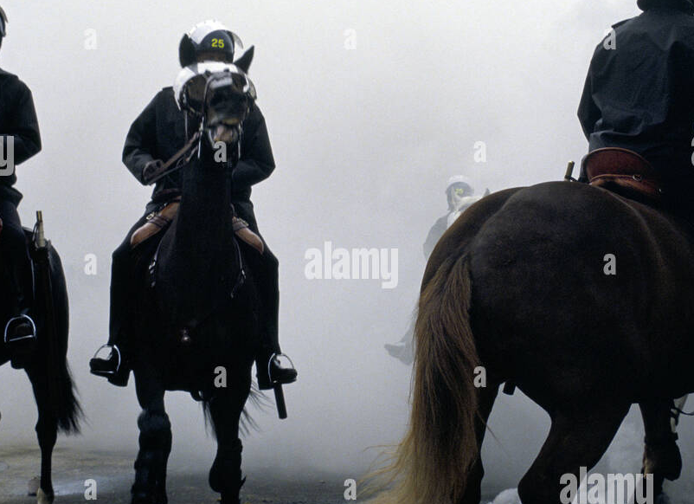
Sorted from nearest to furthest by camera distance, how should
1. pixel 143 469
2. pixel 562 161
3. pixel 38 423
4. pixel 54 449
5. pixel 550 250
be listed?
pixel 550 250
pixel 143 469
pixel 38 423
pixel 54 449
pixel 562 161

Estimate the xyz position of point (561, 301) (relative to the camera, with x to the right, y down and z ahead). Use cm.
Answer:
(82, 19, 380)

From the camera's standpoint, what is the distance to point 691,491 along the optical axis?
7.42m

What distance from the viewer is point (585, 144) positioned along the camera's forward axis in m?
16.5

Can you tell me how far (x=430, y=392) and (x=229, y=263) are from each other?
1.79 metres

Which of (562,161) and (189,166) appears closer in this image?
(189,166)

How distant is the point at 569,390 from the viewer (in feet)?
12.4

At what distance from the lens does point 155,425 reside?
4.96 m

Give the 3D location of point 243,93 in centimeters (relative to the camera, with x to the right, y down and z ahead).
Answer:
(-52, -80, 507)

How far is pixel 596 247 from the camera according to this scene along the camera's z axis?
12.9 ft

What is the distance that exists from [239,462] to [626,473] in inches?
124

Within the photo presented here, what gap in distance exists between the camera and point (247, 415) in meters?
6.40

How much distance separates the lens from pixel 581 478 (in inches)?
151

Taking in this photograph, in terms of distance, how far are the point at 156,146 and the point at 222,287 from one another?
1452mm

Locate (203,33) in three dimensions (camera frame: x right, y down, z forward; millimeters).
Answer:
(-866, -1318, 6096)

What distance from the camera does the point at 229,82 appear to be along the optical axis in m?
4.96

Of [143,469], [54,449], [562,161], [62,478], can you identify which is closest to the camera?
[143,469]

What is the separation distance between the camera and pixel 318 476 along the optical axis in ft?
32.3

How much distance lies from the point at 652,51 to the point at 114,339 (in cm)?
320

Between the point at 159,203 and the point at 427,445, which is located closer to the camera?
the point at 427,445

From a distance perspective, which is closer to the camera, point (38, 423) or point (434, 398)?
point (434, 398)

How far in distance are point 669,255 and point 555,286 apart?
820 mm

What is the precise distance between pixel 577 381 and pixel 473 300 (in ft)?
1.71
